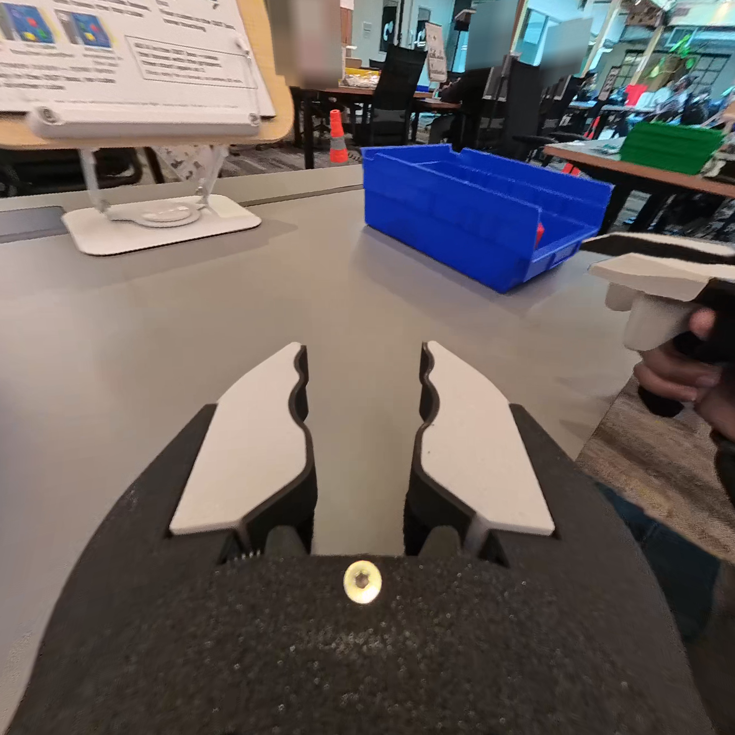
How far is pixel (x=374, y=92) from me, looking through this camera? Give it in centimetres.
Somewhere near 240.5 centimetres.
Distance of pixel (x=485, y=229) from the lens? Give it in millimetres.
I'd say 353 millimetres.
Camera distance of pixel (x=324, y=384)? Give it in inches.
It's roughly 9.8 inches from the lens.
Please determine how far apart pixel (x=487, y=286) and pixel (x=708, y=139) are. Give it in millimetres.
Roughly 1440 millimetres in a straight line.
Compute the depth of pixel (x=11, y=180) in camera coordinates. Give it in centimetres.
120.2 centimetres or so.
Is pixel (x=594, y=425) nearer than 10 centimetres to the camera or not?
No
